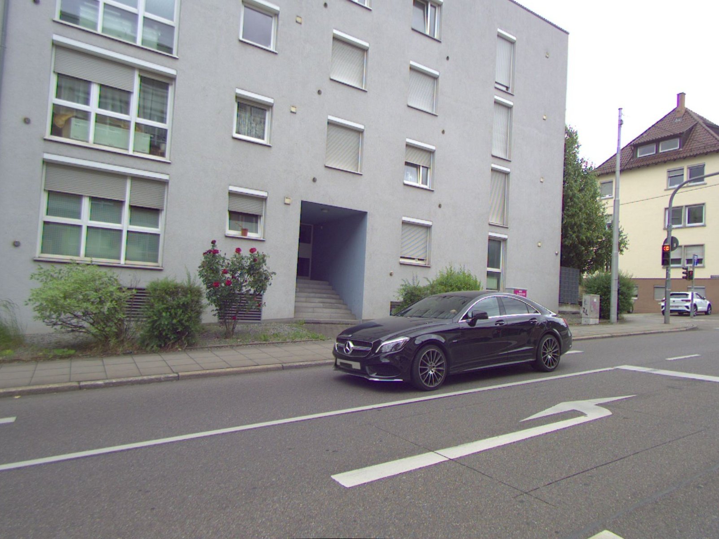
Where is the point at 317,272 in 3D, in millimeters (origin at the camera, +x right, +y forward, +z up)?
(-1710, 17661, -122)

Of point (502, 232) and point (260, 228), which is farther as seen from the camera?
point (502, 232)

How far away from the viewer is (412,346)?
22.3 ft

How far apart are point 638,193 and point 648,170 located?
71.1 inches

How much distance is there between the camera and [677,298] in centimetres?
2988

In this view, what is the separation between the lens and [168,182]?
11.6 m

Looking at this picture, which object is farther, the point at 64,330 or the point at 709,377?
the point at 64,330

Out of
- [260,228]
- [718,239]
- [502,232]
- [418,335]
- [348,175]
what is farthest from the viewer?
[718,239]

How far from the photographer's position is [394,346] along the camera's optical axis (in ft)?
23.6

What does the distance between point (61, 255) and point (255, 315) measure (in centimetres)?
511

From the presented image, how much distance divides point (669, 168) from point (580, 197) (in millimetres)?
19583

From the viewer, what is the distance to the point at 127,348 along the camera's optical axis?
28.4 feet

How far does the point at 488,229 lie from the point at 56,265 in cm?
1492

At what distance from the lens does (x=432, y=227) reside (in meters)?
16.7

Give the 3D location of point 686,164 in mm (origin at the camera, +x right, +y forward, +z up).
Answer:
(24469, 34321, 7558)

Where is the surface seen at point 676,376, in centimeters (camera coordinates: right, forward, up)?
(503, 726, -164)

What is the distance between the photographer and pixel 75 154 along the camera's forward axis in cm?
1040

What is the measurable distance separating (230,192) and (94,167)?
3462 mm

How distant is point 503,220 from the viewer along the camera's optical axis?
19061 millimetres

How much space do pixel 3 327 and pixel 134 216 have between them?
3.90 metres

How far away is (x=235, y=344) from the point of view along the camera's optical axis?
9.68 metres

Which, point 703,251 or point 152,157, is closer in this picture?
point 152,157

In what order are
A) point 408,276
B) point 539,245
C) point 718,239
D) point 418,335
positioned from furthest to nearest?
point 718,239 → point 539,245 → point 408,276 → point 418,335
